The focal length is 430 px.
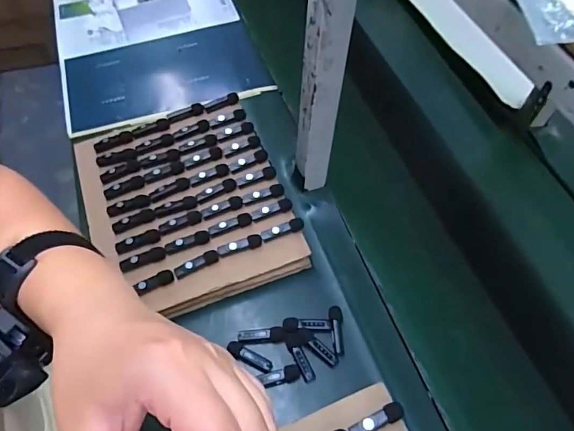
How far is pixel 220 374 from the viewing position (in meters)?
0.188

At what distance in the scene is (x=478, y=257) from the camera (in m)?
0.749

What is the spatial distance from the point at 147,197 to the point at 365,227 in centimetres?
34.8

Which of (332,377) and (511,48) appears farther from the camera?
(332,377)

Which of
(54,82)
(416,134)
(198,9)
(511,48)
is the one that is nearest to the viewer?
(511,48)

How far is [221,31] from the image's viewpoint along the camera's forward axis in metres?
0.975

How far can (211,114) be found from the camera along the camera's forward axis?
0.754 meters

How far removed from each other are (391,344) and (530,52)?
43.8 cm

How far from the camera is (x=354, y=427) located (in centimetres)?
46.3

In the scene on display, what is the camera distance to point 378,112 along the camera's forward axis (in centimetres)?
84.9

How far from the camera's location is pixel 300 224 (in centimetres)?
63.6

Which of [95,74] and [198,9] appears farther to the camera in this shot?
[198,9]

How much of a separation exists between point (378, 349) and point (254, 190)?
299mm

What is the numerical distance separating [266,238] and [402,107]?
0.407 m

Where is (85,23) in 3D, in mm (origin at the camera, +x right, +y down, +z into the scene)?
(-474, -451, 1019)

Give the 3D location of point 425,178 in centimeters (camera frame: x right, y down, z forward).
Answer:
(25.7, -6.7, 79.8)

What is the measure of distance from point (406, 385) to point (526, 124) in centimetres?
53.9

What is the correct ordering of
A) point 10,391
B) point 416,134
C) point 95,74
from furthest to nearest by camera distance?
point 95,74 → point 416,134 → point 10,391

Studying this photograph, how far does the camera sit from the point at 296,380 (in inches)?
22.61

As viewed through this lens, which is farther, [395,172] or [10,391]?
[395,172]

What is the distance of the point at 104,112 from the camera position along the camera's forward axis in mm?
854

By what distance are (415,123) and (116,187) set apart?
0.543 m

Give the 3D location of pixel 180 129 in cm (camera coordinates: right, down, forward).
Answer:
(-18.0, -14.4, 72.8)
